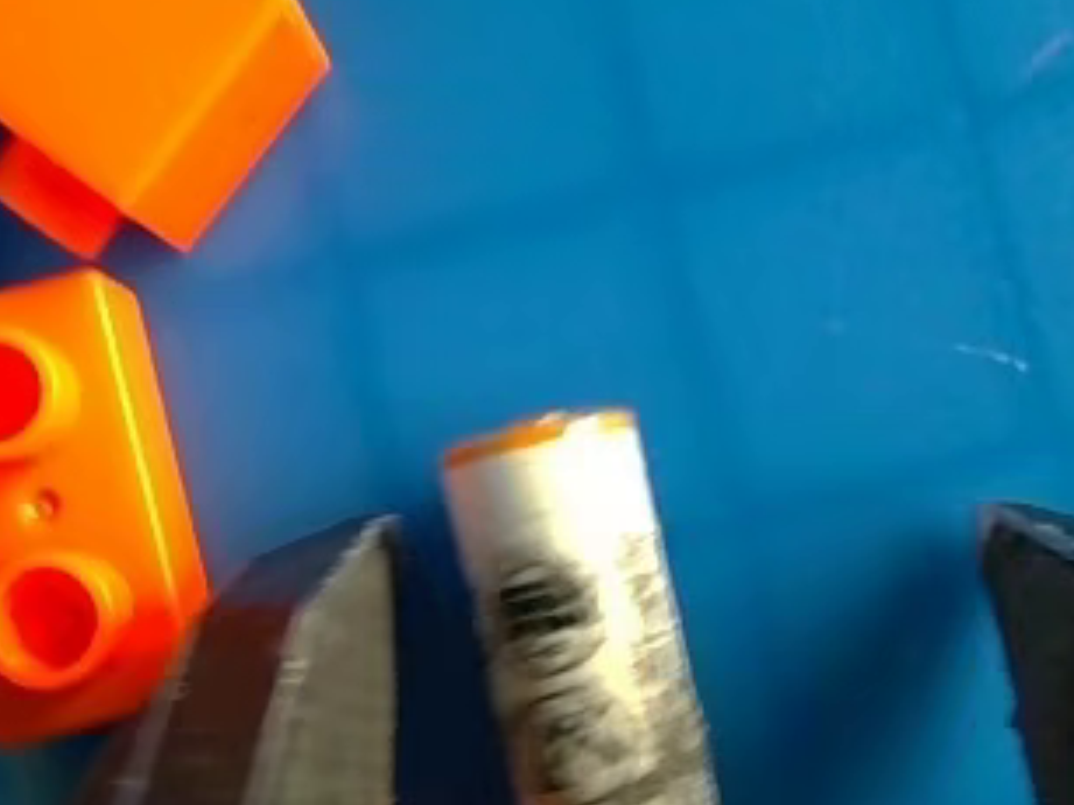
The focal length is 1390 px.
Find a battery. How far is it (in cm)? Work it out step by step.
Location: (550, 498)
Edge pixels: (519, 798), (707, 757)
Size in the image = √((707 − 519)² + (798 − 757)²) = 192 px
Physical size ≈ 1.3 cm
Distance from the camera = focal length × physical size / size in the image = 1390 × 1.3 / 192 = 9.4 cm
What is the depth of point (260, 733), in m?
0.08
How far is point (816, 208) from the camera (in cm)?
10.9
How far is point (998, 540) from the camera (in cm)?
10.4
